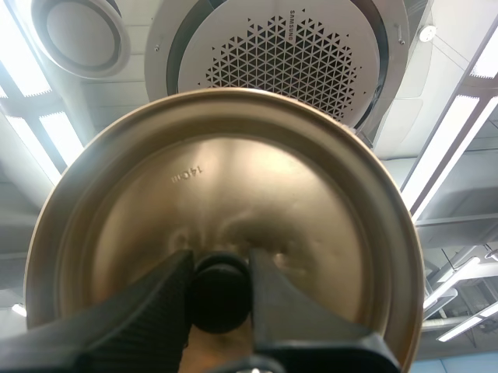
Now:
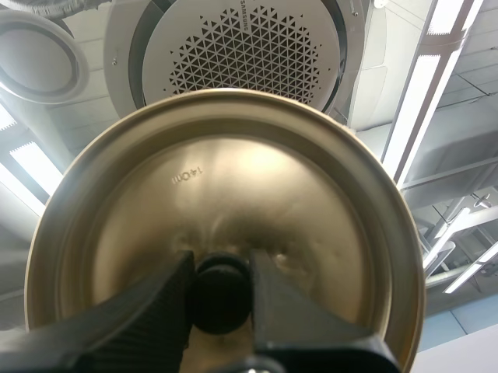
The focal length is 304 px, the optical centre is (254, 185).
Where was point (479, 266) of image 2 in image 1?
[479, 319]
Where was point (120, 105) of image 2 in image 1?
[152, 92]
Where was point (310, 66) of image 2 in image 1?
[346, 86]
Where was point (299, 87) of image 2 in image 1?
[331, 105]
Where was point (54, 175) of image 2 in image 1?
[76, 148]
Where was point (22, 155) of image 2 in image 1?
[51, 122]
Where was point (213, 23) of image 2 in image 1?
[259, 27]
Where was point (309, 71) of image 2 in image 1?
[344, 91]
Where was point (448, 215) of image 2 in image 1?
[456, 261]
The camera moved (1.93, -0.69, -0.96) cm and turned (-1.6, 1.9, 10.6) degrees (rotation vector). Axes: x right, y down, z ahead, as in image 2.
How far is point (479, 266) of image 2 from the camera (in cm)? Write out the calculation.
Match in image 1: (479, 319)
Lens distortion: small
With the camera's turn undone = (479, 319) rotated by (1.6, -1.9, -10.6) degrees = (481, 265)
Disparity in x = 481 - 479 = 2 px, too small to triangulate
Depth by eye: about 413.0 cm
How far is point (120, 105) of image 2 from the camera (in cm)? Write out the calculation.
Match in image 1: (152, 92)
Lens distortion: small
With the camera's turn undone = (152, 92) rotated by (1.6, -1.9, -10.6) degrees = (123, 103)
Disparity in x = 123 - 120 = 3 px, too small to triangulate
Depth by eye: about 105.4 cm
